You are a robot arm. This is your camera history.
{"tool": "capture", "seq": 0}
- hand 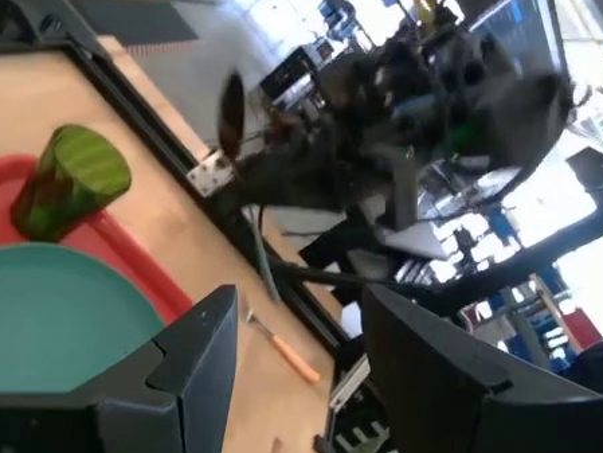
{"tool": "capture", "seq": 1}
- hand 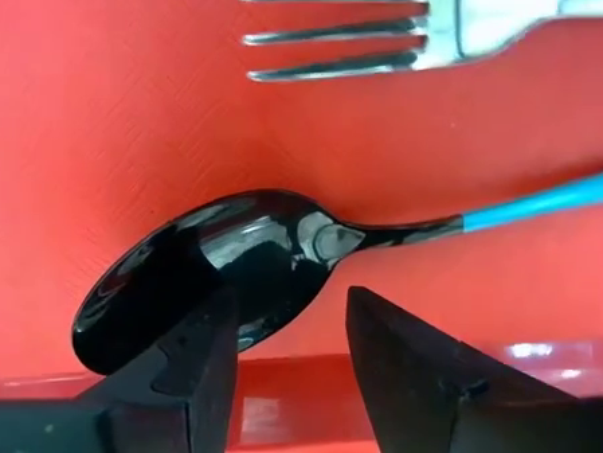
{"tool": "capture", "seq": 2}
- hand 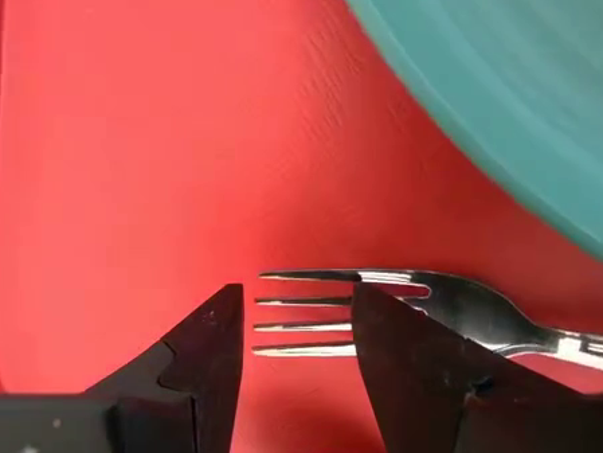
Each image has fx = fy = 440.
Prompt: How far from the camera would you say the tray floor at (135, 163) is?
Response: 113 millimetres

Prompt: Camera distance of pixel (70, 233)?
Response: 118 millimetres

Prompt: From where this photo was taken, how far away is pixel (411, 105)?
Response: 104 millimetres

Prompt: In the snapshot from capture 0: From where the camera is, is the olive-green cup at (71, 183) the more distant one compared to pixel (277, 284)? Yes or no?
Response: no

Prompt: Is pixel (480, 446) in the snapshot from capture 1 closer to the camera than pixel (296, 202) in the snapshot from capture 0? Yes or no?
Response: yes

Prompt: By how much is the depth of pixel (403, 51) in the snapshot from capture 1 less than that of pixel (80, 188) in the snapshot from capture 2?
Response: 20 millimetres

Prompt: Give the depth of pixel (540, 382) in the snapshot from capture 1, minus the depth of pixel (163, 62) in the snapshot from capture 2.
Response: -43 millimetres

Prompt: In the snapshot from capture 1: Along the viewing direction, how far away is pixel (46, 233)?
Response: 97 millimetres

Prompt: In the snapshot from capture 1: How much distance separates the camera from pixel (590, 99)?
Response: 107 millimetres

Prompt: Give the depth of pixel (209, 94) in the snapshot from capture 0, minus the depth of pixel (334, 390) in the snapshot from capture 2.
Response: 2927 millimetres

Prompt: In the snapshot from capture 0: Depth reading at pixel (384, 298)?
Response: 98 millimetres

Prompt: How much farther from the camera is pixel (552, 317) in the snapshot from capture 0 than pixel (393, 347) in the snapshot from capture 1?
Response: 3824 millimetres

